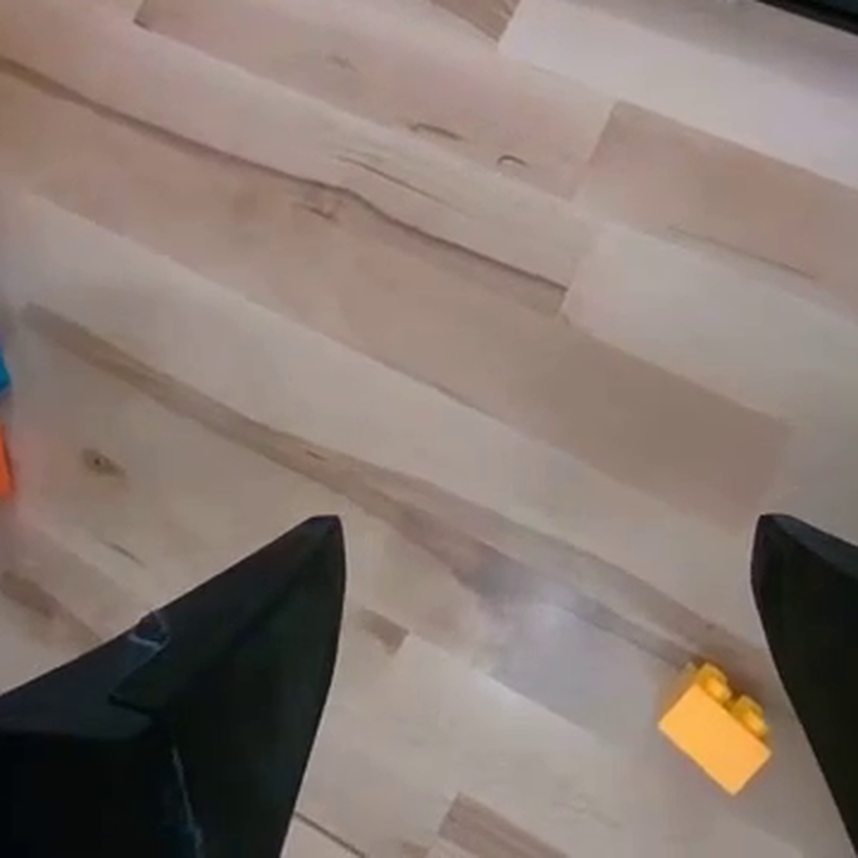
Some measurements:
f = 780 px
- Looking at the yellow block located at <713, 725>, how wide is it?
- 3.5 centimeters.
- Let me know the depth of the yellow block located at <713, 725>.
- 24.6 centimeters.
